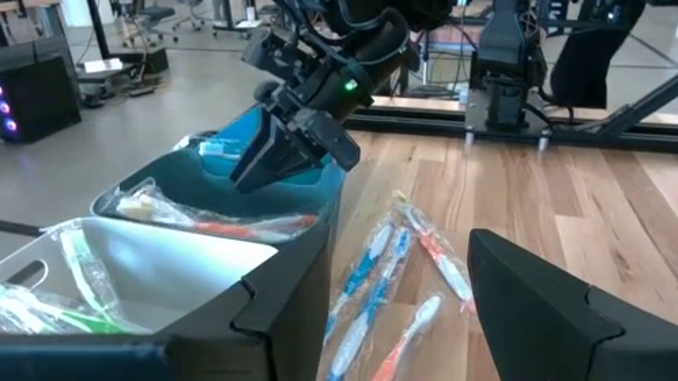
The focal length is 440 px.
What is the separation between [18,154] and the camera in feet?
9.28

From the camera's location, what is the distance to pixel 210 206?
1.634 ft

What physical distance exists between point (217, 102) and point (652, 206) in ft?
11.43

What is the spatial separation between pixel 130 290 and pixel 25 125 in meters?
3.25

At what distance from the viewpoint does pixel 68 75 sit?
3234 millimetres

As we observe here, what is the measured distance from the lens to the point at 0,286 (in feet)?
0.98

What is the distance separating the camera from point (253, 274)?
0.08 meters

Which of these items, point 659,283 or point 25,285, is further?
point 659,283

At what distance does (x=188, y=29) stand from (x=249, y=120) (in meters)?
5.75

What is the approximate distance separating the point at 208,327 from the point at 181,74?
188.14 inches

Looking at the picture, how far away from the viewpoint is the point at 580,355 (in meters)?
0.06

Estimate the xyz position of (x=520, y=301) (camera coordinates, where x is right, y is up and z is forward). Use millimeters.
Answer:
(32, -20, 77)

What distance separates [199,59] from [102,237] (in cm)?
505.0

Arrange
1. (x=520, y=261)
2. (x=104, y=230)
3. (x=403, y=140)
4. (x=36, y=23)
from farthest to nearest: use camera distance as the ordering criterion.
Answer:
(x=36, y=23) → (x=403, y=140) → (x=104, y=230) → (x=520, y=261)

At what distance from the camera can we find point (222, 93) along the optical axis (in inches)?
151.11

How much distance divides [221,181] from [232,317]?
441mm

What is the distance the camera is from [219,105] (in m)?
3.54

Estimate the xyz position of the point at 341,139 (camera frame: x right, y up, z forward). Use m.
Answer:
(0.002, 0.039, 0.340)

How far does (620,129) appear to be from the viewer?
24.22 inches

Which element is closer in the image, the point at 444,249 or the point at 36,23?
the point at 444,249

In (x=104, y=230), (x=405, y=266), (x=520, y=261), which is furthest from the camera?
(x=405, y=266)

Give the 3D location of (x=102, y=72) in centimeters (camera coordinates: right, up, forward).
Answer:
(-194.1, 97.1, 368.7)

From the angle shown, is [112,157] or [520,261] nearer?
[520,261]
